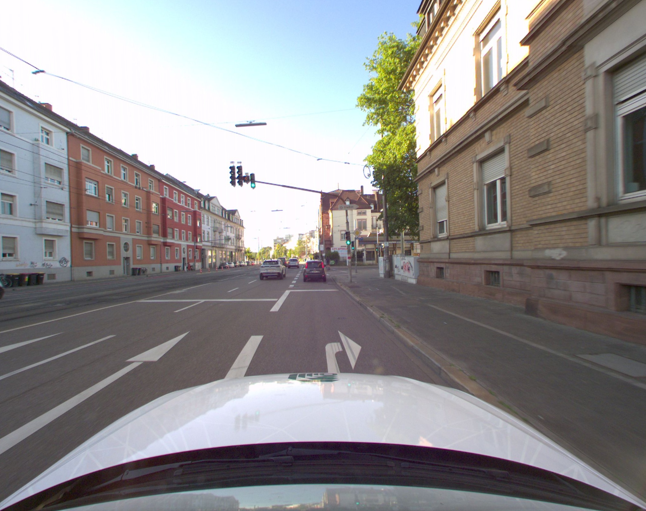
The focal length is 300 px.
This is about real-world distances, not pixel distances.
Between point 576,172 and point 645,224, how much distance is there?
4.91ft

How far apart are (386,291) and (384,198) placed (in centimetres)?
899

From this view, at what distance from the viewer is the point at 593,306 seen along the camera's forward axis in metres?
5.36

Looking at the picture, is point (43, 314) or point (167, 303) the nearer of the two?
point (43, 314)

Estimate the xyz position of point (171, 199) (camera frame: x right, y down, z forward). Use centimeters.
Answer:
(-2591, -944, 4992)

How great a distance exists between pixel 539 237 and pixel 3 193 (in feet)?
111

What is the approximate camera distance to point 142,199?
4196 cm

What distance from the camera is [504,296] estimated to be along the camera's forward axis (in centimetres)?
845

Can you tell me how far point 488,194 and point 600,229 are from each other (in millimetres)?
4848

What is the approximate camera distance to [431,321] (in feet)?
22.1

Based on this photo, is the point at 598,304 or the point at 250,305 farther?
the point at 250,305

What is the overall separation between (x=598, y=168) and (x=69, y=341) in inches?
398

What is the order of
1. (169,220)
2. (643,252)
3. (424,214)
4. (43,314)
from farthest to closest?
(169,220)
(424,214)
(43,314)
(643,252)

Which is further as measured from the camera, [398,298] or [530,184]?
[398,298]

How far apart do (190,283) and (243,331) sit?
1576cm

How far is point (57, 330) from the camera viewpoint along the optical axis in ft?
21.7

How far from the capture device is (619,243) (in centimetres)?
497

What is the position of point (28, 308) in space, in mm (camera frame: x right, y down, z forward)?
(-10703, 1878, 10305)

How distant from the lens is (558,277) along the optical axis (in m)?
6.10

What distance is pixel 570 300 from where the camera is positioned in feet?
19.1

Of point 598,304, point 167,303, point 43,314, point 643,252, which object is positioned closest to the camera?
point 643,252

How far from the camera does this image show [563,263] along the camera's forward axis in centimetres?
586

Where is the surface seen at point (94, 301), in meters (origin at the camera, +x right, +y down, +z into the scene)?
(-9.52, 1.88, 11.99)
